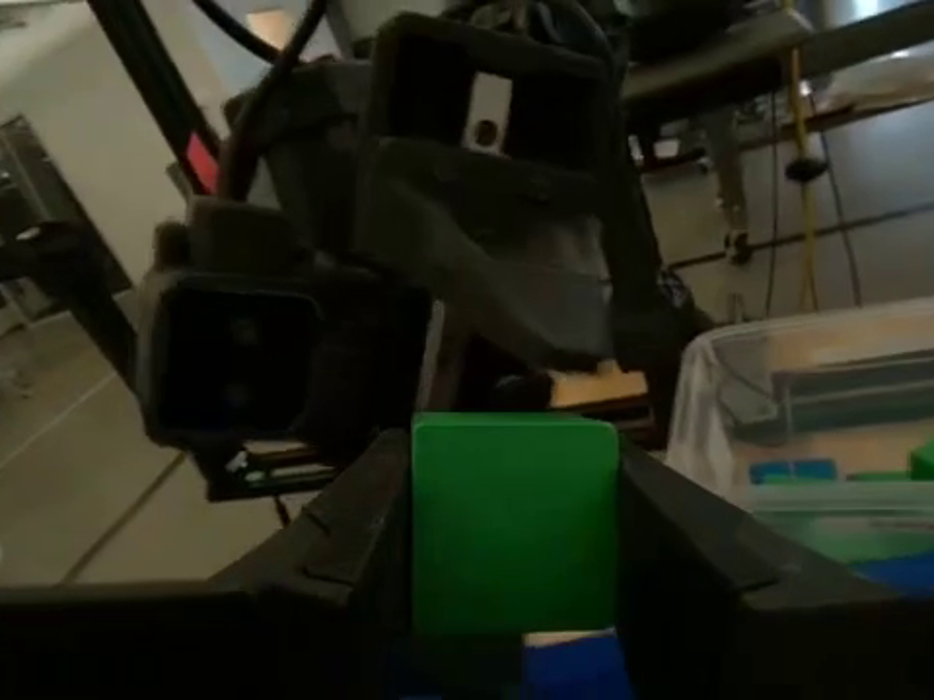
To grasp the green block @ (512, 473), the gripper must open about 3 cm.
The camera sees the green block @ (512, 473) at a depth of 9 cm.
